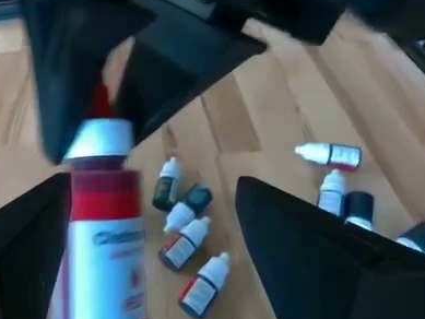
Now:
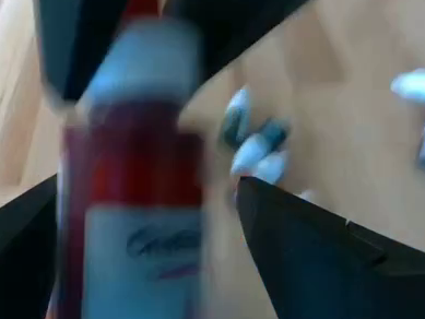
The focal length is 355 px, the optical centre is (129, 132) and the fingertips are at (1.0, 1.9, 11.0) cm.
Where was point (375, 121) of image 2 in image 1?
[283, 182]
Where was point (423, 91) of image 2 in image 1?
[319, 153]
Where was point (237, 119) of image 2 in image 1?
[167, 188]
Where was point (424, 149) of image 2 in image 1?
[320, 206]
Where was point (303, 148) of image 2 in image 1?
[223, 210]
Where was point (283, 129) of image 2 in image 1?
[206, 195]
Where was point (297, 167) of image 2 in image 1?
[217, 231]
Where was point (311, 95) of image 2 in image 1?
[231, 157]
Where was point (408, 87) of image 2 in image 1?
[307, 150]
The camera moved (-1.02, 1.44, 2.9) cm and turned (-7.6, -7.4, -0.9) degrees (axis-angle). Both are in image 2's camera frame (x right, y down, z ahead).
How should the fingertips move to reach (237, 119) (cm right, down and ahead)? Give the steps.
Match in image 1: (167, 188)
Lens distortion: small
Corrected for the turn = (167, 188) rotated by (7.6, 7.4, 0.9) degrees = (213, 142)
Parallax in x = 213 - 237 = -24 px
Pixels from centre = 213 - 129 = 84 px
Depth = (focal length * move right - pixels from centre * move ahead) / parallax = (355 * (-1.02) - 84 * 2.9) / (-24) = (-362.1 - 243.6) / (-24) = -605.7 / (-24) = 25.2 cm
Right of the camera = (x - centre x) * depth / focal length = (237 - 129) * 25.2 / 355 = 7.7 cm
Down from the camera = (y - centre y) * depth / focal length = (119 - 132) * 25.2 / 355 = -0.9 cm
Offset = (right, down, depth) - fingertips = (7.7, -0.9, 25.2) - (1.0, 1.9, 11.0) = (6.7, -2.8, 14.2) cm
Between the fingers? no
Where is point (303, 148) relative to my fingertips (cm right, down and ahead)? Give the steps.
Match in image 1: (223, 210)
Lens distortion: small
Corrected for the turn = (223, 210) rotated by (7.6, 7.4, 0.9) degrees = (271, 166)
Parallax in x = 271 - 303 = -32 px
Pixels from centre = 271 - 129 = 142 px
Depth = (focal length * move right - pixels from centre * move ahead) / parallax = (355 * (-1.02) - 142 * 2.9) / (-32) = (-362.1 - 411.8) / (-32) = -773.9 / (-32) = 24.2 cm
Right of the camera = (x - centre x) * depth / focal length = (303 - 129) * 24.2 / 355 = 11.9 cm
Down from the camera = (y - centre y) * depth / focal length = (148 - 132) * 24.2 / 355 = 1.1 cm
Offset = (right, down, depth) - fingertips = (11.9, 1.1, 24.2) - (1.0, 1.9, 11.0) = (10.9, -0.8, 13.2) cm
Between the fingers? no
